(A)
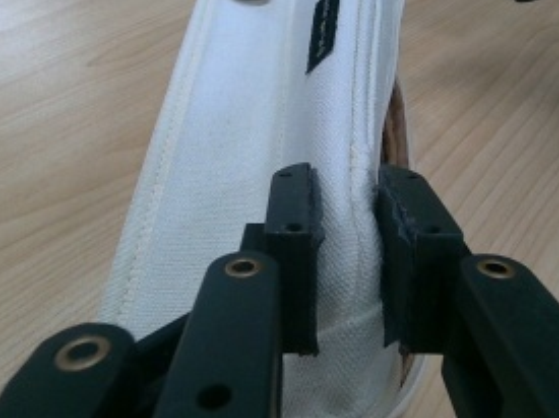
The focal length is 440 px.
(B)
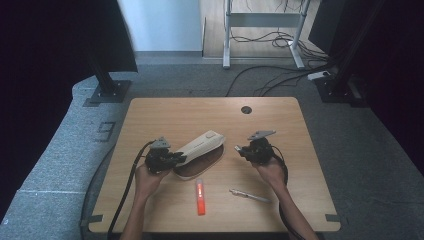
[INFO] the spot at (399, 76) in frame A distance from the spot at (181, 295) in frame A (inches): 7.1
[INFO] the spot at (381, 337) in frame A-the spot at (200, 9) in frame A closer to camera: spot at (381, 337) in frame A
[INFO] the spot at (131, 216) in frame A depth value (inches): 7.4
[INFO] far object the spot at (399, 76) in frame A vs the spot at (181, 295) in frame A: spot at (399, 76) in frame A
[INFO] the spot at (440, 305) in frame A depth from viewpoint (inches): 3.2
